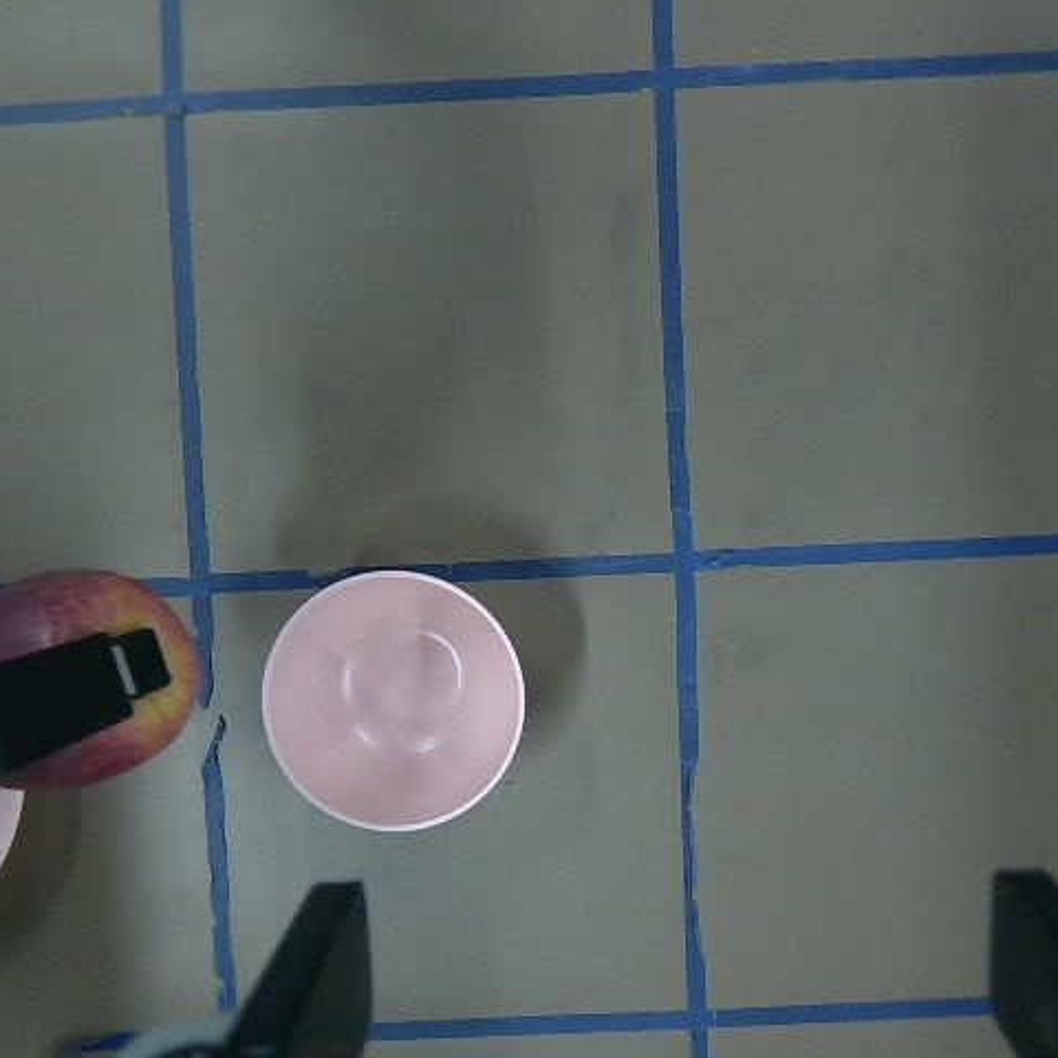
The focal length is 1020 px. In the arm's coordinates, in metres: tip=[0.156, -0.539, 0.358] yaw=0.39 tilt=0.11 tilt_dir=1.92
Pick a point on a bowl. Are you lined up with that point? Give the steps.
Bowl: pixel (395, 682)
Spot straight below the gripper: (626, 652)
Error right in the picture ≈ -0.117 m
Error up in the picture ≈ -0.014 m
Picture right, in the arm's axes = (cos(yaw), sin(yaw)) = (cos(0.39), sin(0.39)) = (0.925, 0.380)
Picture up, in the arm's axes = (-sin(yaw), cos(yaw)) = (-0.380, 0.925)
Move = error right × picture right + error up × picture up = -0.117 × (0.925, 0.380) + (-0.014) × (-0.380, 0.925) = (-0.103, -0.057) m
New position = tip + move = (0.156, -0.539) + (-0.103, -0.057) = (0.053, -0.596) m
Distance to move = √((-0.103)² + (-0.057)²) = 0.118 m
Lined up (within 0.02 m)? 0.118 ≥ 0.02, so no
